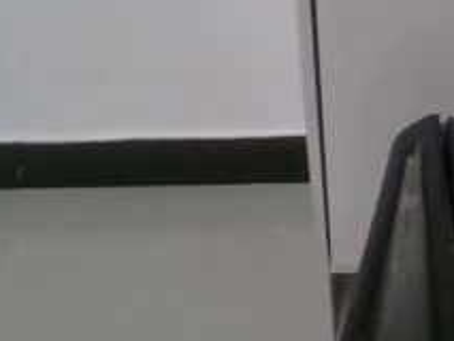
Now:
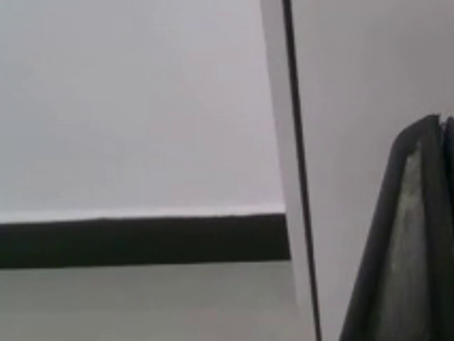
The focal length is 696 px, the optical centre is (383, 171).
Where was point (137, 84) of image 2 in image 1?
[173, 12]
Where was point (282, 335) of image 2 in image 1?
[294, 240]
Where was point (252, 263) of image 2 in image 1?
[275, 184]
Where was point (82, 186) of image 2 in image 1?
[119, 108]
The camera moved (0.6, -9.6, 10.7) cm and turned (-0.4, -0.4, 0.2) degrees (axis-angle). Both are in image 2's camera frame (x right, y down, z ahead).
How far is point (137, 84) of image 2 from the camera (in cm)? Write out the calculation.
Same point in image 1: (173, 12)
Lens distortion: small
Corrected for the turn = (173, 12) rotated by (0.4, 0.4, -0.2) degrees = (177, 8)
Parallax in y = 8 - 84 = -76 px
Pixels from centre = 8 - 171 = -163 px
Depth = (focal length * move down - pixels from centre * move ahead) / parallax = (696 * (-9.6) - (-163) * 10.7) / (-76) = (-6681.6 - (-1744.1)) / (-76) = -4937.5 / (-76) = 65.0 cm
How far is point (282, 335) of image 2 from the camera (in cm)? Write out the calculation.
Same point in image 1: (294, 240)
Lens distortion: small
Corrected for the turn = (294, 240) rotated by (0.4, 0.4, -0.2) degrees = (299, 235)
Parallax in y = 235 - 335 = -100 px
Pixels from centre = 235 - 171 = 64 px
Depth = (focal length * move down - pixels from centre * move ahead) / parallax = (696 * (-9.6) - 64 * 10.7) / (-100) = (-6681.6 - 684.8) / (-100) = -7366.4 / (-100) = 73.7 cm
